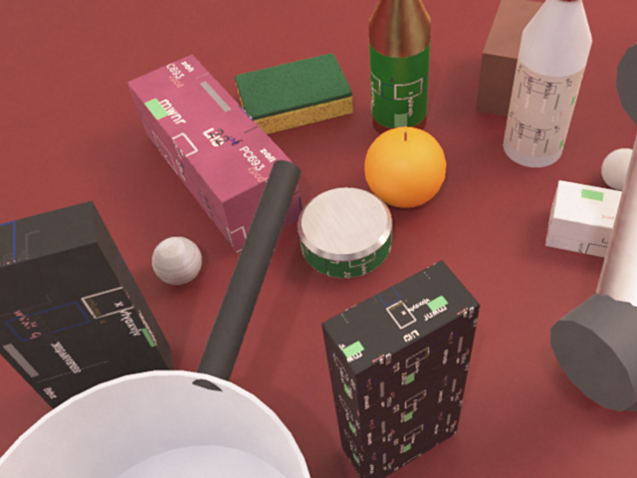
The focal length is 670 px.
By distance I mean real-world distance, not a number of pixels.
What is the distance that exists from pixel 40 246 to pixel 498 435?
0.347 meters

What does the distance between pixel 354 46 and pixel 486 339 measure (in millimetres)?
421

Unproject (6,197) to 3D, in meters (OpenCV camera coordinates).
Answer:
(-0.317, -0.042, 0.707)

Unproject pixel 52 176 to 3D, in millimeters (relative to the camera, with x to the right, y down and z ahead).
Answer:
(-277, -65, 721)

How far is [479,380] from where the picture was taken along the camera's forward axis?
534mm

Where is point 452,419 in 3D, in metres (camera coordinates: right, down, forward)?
(0.096, 0.130, 0.481)

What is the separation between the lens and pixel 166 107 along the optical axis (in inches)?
26.05

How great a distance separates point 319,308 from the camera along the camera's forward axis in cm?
59.0

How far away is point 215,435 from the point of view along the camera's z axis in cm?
50.3

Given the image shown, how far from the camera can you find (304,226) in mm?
604

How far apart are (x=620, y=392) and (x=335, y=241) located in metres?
0.304

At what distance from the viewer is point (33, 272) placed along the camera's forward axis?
16.45 inches

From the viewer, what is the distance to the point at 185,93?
2.206 ft

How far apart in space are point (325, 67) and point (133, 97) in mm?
207

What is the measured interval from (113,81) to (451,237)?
45.0 cm

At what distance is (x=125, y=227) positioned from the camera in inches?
26.30

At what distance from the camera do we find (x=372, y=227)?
59.6 centimetres
